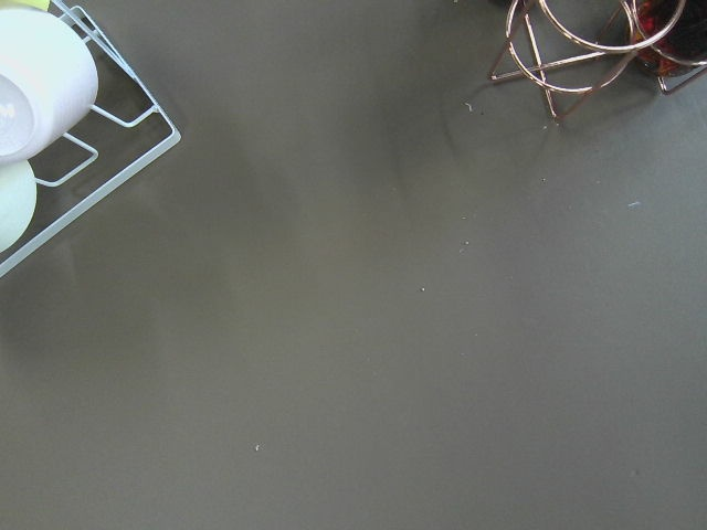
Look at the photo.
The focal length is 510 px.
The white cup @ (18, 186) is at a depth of 303 millimeters.
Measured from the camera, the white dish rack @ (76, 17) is 402 millimeters away.
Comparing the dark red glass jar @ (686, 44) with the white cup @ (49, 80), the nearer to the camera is the white cup.
